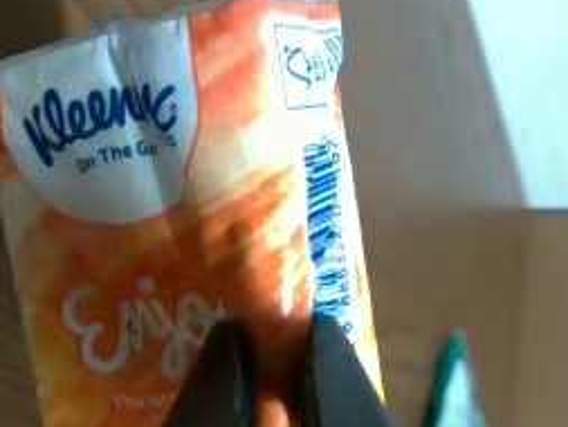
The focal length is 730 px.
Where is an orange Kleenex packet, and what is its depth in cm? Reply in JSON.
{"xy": [167, 120], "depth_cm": 8.9}
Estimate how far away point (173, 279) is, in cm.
9.3
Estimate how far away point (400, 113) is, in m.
0.446
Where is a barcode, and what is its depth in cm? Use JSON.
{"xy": [322, 151], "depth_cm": 9.2}
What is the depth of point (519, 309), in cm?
81.6
